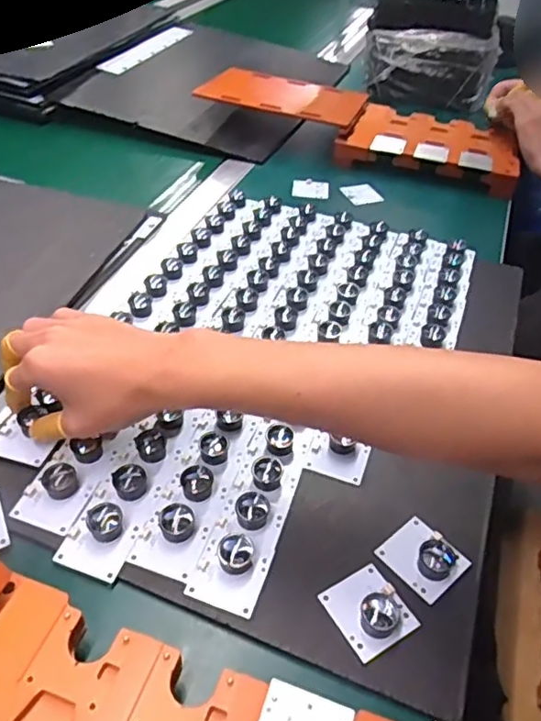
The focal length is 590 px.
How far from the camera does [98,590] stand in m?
0.37

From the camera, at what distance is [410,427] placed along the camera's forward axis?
32.9 centimetres

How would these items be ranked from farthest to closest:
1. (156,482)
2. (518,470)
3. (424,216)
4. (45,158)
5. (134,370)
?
(45,158), (424,216), (156,482), (134,370), (518,470)

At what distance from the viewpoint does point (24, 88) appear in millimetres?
860

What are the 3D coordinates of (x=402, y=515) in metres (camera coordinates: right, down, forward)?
(0.094, 0.109, 0.420)

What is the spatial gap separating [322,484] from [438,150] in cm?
56.2

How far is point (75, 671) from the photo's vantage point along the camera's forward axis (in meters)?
0.31

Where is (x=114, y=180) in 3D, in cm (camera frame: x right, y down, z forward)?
(-21.9, -25.2, 82.2)

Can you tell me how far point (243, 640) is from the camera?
1.160ft

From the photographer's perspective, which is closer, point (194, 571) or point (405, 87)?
point (194, 571)

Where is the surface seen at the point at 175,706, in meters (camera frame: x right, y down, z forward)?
(-0.048, 0.174, 0.298)

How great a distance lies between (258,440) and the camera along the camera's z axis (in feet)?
1.49

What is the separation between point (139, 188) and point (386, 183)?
337 millimetres

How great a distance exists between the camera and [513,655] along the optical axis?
34.09 inches

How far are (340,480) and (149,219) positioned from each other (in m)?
0.40

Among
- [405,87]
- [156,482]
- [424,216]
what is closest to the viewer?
[156,482]

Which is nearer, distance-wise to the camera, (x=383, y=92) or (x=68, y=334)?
(x=68, y=334)

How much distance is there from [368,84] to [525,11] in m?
0.53

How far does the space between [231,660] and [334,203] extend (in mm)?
566

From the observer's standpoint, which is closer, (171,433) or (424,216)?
(171,433)

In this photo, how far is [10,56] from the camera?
3.022 feet

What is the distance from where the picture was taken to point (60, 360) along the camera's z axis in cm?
37.7

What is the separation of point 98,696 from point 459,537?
24.7 centimetres
